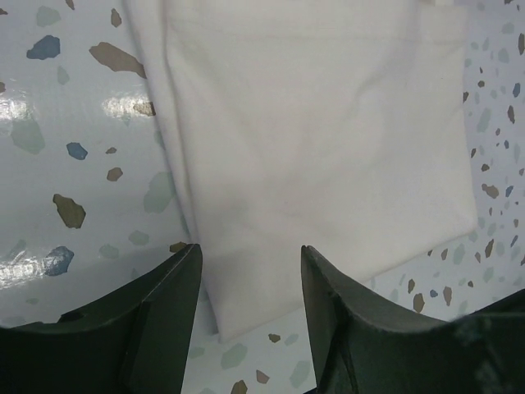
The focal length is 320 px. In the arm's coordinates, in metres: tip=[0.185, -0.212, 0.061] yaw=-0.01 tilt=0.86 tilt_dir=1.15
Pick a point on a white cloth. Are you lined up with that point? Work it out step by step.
White cloth: at (310, 115)
Going straight down, the gripper lands at: (217, 234)
Gap right in the picture ≈ 0.065 m
Gap up in the picture ≈ 0.077 m
Picture right, in the arm's axes = (cos(yaw), sin(yaw)) = (cos(-0.01), sin(-0.01)) = (1.000, -0.010)
Picture up, in the arm's axes = (-sin(yaw), cos(yaw)) = (0.010, 1.000)
Move = gap right * picture right + gap up * picture up = 0.065 * (1.000, -0.010) + 0.077 * (0.010, 1.000) = (0.066, 0.076) m
Goal = tip + move = (0.185, -0.212) + (0.066, 0.076) = (0.251, -0.136) m
Distance to move = sqrt(0.066^2 + 0.076^2) = 0.101 m
Lined up (within 0.02 m)? 0.101 >= 0.02, so no
